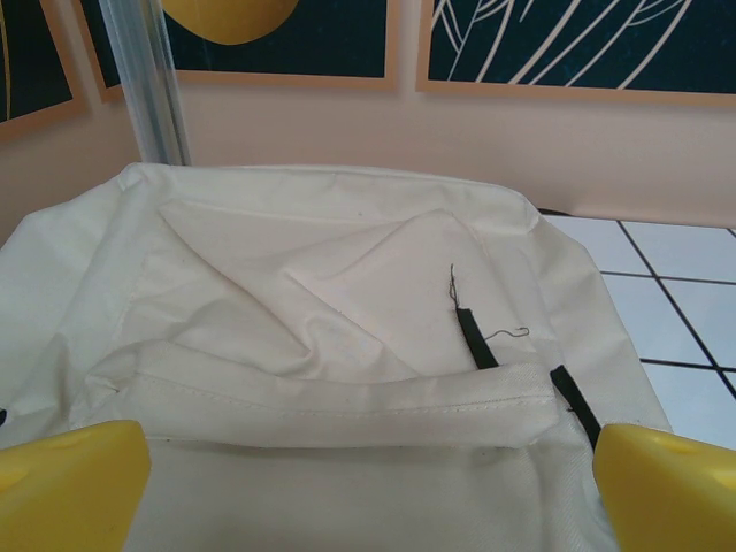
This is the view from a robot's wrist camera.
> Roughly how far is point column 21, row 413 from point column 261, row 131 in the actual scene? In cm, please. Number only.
34.1
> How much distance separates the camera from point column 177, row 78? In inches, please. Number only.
18.2
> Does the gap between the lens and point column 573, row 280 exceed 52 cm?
no
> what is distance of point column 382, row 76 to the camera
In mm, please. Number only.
436
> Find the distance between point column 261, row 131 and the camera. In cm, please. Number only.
48.0
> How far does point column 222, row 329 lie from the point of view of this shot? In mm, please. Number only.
263
